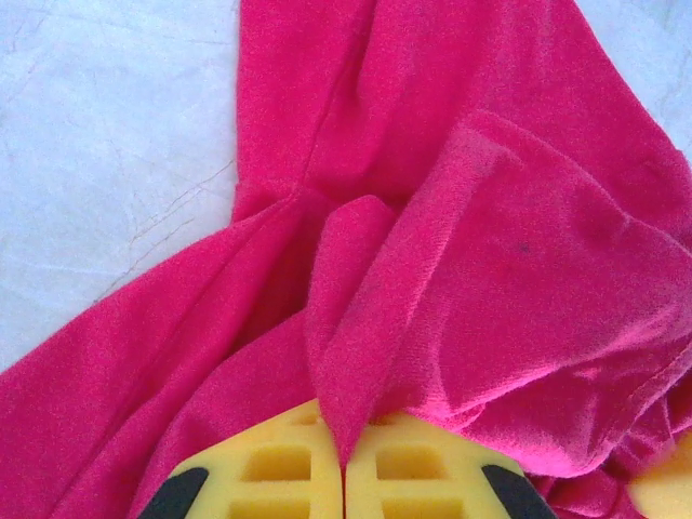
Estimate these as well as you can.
**Question:** Depth to the spot at pixel <564, 292>, please. Answer in centimeters.
**Answer:** 13.7 centimetres

**Question:** I'm trying to tell which is farther from the camera, the spot at pixel <495, 458> or the spot at pixel <483, 322>.
**Answer:** the spot at pixel <483, 322>

**Question:** Which one's nearer, the spot at pixel <173, 138> or the spot at pixel <97, 461>?
**Answer:** the spot at pixel <97, 461>

**Question:** How far apart, point to point, are the spot at pixel <38, 292> and the spot at pixel <173, 138>? Answer in centimeters.
**Answer:** 6.7 centimetres

**Question:** The spot at pixel <629, 261>: less than 30 centimetres from camera? Write 1 for yes and 0 for no.
**Answer:** 1

**Question:** please estimate depth for the spot at pixel <38, 292>
Answer in centimeters.
**Answer:** 13.4 centimetres

**Question:** How far is the spot at pixel <97, 461> located from the spot at pixel <483, 322>? Answer in centimeters.
**Answer:** 12.0 centimetres

